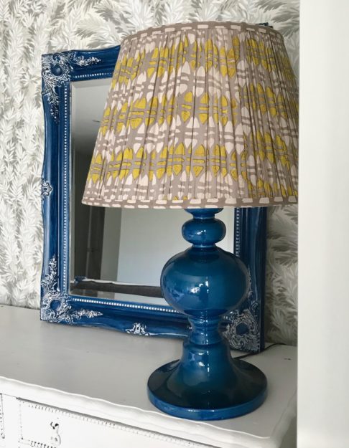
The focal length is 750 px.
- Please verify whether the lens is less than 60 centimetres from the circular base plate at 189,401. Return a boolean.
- False
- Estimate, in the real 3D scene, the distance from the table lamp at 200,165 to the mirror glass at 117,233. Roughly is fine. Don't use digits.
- Forty-eight centimetres.
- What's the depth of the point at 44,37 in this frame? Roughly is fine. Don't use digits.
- One hundred sixty-seven centimetres.
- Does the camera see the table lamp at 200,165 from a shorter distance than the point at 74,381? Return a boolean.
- True
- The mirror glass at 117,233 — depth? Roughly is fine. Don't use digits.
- One hundred fifty-three centimetres.
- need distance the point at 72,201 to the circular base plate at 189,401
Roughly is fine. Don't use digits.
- Fifty-eight centimetres.
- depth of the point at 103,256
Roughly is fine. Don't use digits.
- One hundred fifty-six centimetres.
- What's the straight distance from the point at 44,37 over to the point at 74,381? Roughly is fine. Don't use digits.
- Seventy-nine centimetres.
